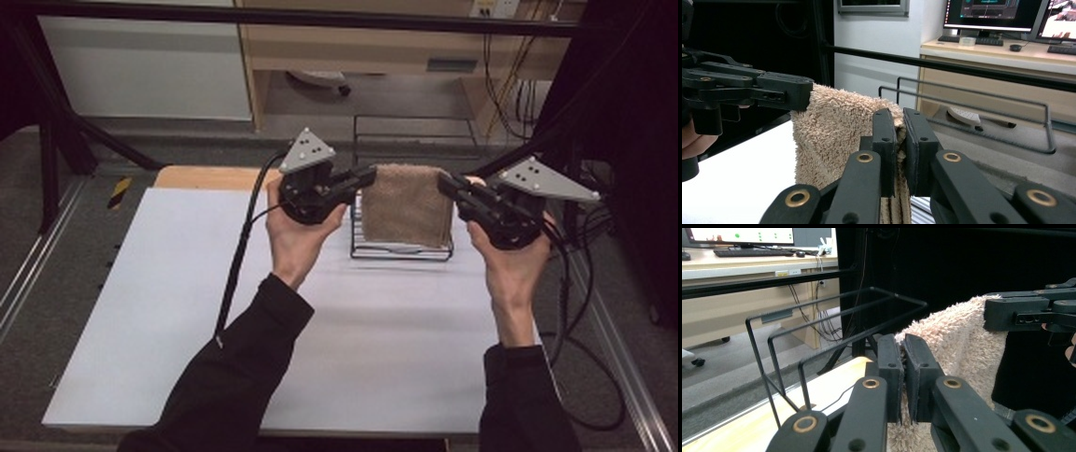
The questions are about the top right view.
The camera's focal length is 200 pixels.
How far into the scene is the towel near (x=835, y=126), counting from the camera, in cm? I'd say 15 centimetres.
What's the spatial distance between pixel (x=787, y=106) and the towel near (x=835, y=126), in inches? The distance is about 2 inches.
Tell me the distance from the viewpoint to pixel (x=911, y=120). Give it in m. Its depth is about 0.09 metres.
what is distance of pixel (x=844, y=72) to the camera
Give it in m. 1.89 metres.
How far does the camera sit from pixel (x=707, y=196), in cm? Depth: 43 centimetres.
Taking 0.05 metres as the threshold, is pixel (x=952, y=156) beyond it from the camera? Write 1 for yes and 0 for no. 1
